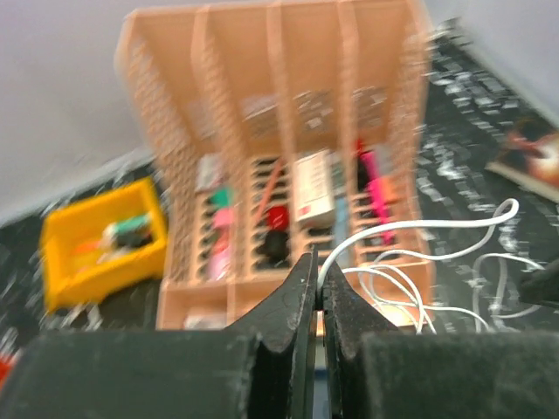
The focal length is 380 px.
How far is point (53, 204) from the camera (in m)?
0.62
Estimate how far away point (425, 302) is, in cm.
49.4
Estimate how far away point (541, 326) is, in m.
0.51
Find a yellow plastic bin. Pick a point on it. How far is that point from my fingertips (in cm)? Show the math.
Where the fingertips would meet: pixel (318, 258), depth: about 14.9 cm
Yellow plastic bin: pixel (80, 279), depth: about 47.0 cm
Forward = object depth - fingertip depth = 47.0 - 14.9 = 32.1 cm
Right of the fingertips: about -30.5 cm
Down from the fingertips: about 6.6 cm
Straight-line distance = sqrt(forward^2 + right^2 + down^2) = sqrt(32.1^2 + (-30.5)^2 + 6.6^2) = 44.8 cm
